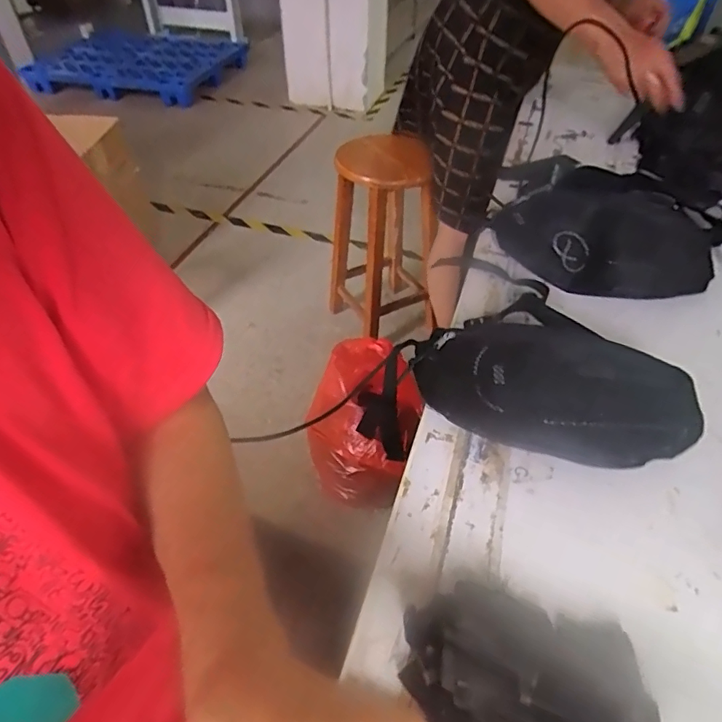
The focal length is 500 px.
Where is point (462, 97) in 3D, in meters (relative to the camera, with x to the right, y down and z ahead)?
(0.231, -0.598, 1.127)

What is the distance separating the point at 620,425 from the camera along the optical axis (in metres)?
0.450

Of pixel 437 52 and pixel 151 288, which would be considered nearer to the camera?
pixel 151 288

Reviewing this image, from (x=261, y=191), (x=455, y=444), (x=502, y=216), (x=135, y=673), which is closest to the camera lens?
(x=135, y=673)

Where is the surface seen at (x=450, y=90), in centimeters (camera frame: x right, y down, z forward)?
(20.6, -61.9, 113.6)

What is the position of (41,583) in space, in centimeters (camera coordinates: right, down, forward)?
(-12.5, 8.7, 19.4)

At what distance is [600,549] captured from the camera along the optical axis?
1.369 feet

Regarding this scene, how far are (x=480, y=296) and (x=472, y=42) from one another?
2.414 ft

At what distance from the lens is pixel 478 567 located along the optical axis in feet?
1.347

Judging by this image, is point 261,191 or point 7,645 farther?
point 261,191

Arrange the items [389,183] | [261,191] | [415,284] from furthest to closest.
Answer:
1. [261,191]
2. [415,284]
3. [389,183]

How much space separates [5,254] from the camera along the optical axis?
0.598 feet

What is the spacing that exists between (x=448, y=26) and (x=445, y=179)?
31.7 cm

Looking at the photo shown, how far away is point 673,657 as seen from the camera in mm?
360

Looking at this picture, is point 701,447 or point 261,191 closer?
point 701,447

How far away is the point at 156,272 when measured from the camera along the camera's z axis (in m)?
0.264

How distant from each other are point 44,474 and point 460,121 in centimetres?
119.3

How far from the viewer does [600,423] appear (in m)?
0.450

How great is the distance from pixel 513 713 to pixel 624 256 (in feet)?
1.764

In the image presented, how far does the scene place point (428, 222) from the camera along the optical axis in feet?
4.694

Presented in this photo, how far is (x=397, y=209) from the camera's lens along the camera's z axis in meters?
1.614

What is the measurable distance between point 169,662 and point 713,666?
37.3 cm

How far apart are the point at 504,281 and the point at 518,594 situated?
0.418m
